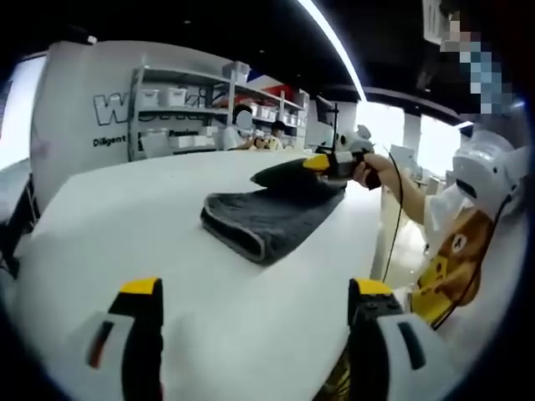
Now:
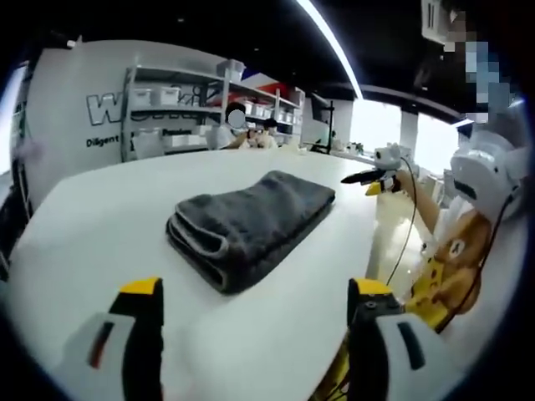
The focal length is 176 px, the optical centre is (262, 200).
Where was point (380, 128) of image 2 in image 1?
[384, 129]
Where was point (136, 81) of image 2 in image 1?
[144, 82]
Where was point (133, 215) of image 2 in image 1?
[159, 207]
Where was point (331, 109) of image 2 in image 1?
[335, 111]
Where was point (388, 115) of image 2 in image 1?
[391, 117]
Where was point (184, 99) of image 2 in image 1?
[190, 101]
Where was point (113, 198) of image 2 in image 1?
[133, 192]
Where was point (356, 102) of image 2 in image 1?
[360, 104]
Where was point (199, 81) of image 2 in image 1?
[205, 83]
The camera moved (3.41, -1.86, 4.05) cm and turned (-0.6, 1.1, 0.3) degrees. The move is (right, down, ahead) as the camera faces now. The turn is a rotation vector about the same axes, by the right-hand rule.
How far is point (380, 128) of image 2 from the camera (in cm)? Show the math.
Match in image 1: (384, 129)
Lens distortion: too large to triangulate
Estimated depth ≈ 438.2 cm
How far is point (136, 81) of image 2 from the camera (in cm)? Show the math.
Match in image 1: (144, 82)
Lens distortion: too large to triangulate
Estimated depth ≈ 158.7 cm
